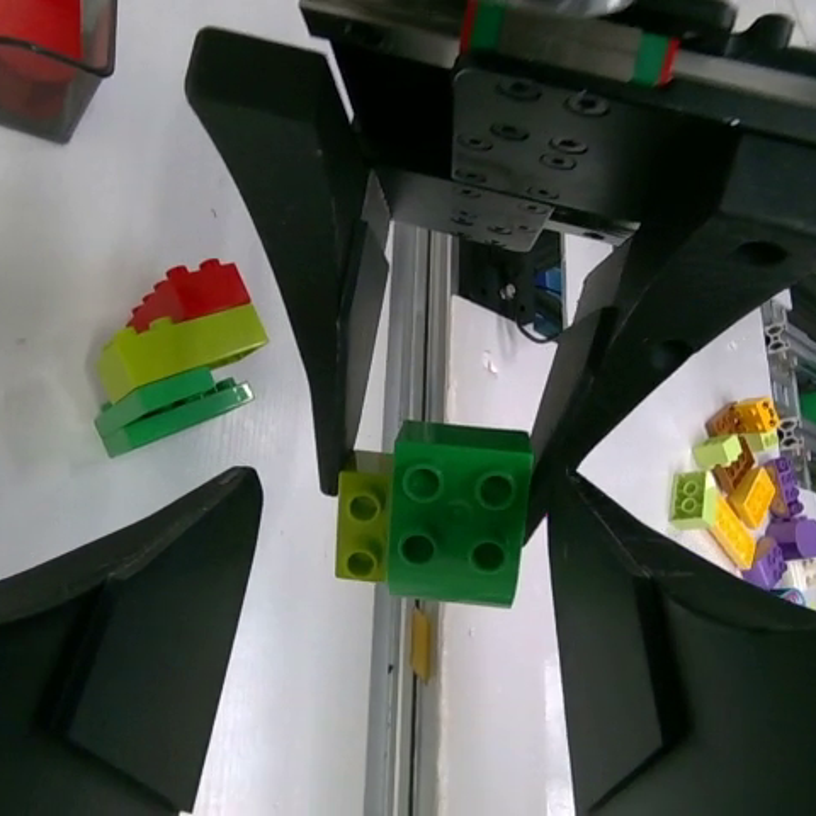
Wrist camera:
The distance from the gripper fingertips to the red lego at (191, 296) is what?
Answer:
17 cm
